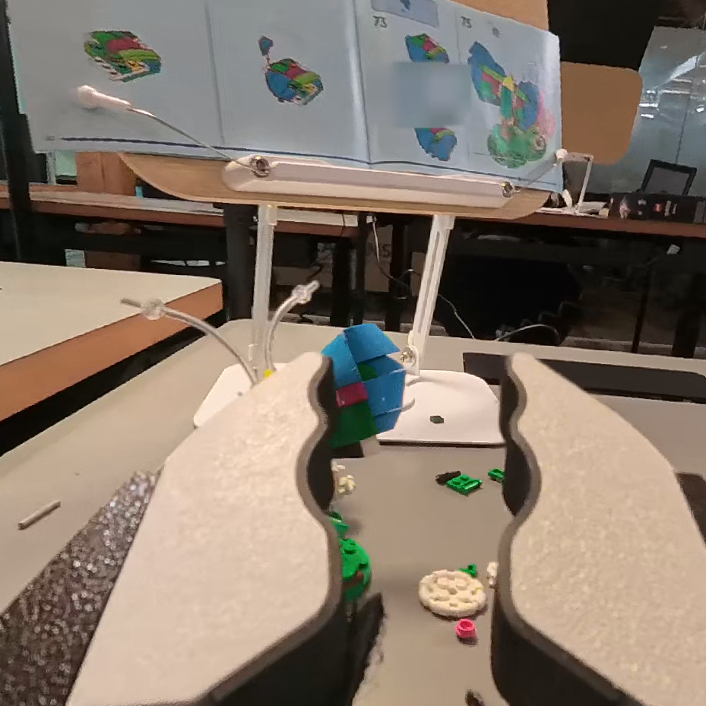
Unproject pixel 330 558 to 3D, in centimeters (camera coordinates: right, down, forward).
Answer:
(-0.2, 2.7, 7.7)

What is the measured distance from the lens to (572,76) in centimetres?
158.6

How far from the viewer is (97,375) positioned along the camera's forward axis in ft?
1.733

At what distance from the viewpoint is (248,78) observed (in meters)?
0.384

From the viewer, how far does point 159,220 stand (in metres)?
1.844

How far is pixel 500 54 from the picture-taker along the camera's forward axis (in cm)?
47.9

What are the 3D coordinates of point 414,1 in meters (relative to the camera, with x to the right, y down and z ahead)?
(0.048, -0.238, 0.441)

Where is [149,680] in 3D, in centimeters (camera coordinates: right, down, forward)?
(-2.1, 3.5, 6.4)

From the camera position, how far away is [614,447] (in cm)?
9.4

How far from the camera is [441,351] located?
65.4 cm

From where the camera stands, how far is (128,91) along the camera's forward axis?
355mm

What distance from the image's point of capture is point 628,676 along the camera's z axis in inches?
2.34
